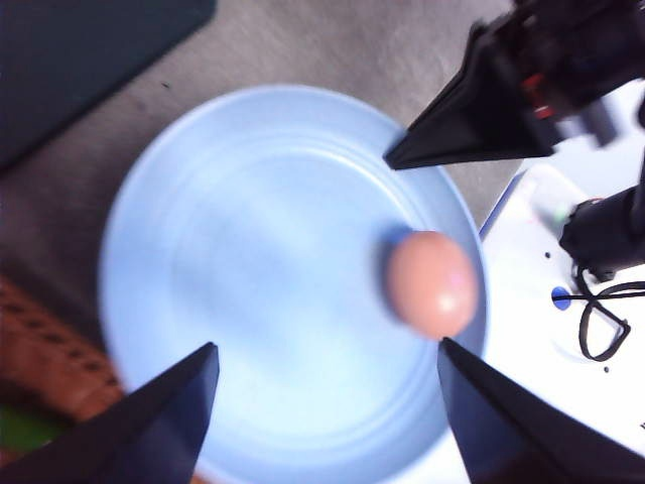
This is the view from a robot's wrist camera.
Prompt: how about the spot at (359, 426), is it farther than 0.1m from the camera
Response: Yes

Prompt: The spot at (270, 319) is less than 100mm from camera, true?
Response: No

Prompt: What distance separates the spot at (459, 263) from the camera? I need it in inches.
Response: 10in

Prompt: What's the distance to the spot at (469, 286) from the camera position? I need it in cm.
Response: 24cm

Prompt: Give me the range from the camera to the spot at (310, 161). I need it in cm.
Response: 26cm

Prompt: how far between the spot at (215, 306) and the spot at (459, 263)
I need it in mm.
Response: 127mm

